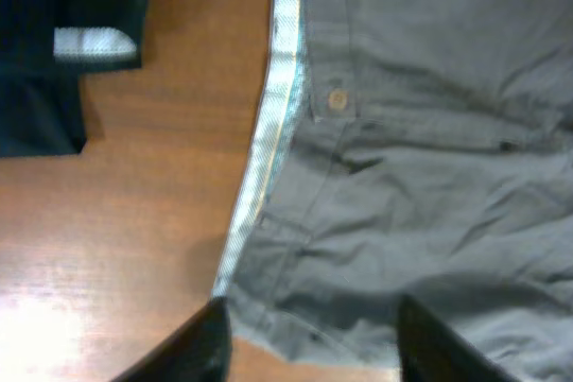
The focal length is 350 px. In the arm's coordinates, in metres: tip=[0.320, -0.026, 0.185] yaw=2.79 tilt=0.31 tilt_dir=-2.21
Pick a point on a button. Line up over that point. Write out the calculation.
Button: pixel (337, 100)
Where the gripper would land: (294, 197)
Offset right in the image ~ 0.036 m
Offset up in the image ~ 0.077 m
Image right, in the arm's axes = (cos(yaw), sin(yaw)) = (cos(2.79), sin(2.79)) = (-0.939, 0.344)
Image up, in the arm's axes = (-sin(yaw), cos(yaw)) = (-0.344, -0.939)
Move = offset right * image right + offset up * image up = 0.036 * (-0.939, 0.344) + 0.077 * (-0.344, -0.939) = (-0.060, -0.060) m
New position = tip + move = (0.320, -0.026) + (-0.060, -0.060) = (0.260, -0.086) m
Distance to move = sqrt((-0.060)**2 + (-0.060)**2) = 0.085 m
Lined up to begin with (within 0.02 m)? 0.085 >= 0.02, so no
